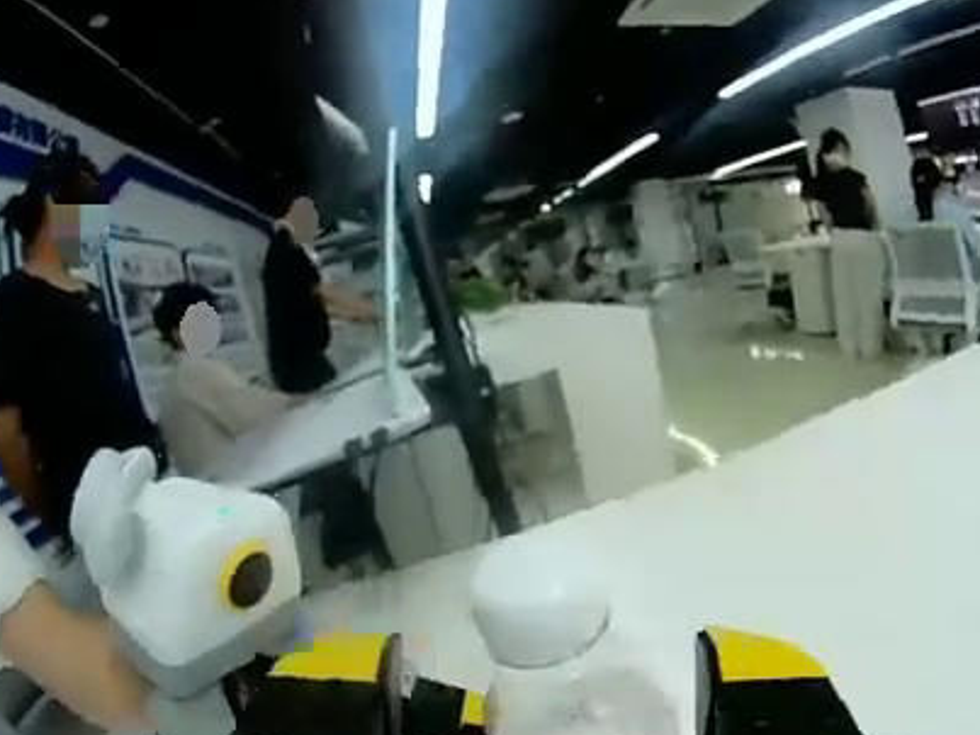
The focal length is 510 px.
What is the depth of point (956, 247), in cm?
169.4
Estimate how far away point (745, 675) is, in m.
0.08
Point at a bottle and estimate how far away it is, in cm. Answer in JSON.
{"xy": [582, 724], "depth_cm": 10.9}
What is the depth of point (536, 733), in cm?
11.1
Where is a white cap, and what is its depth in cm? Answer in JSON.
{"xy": [538, 595], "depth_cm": 10.8}
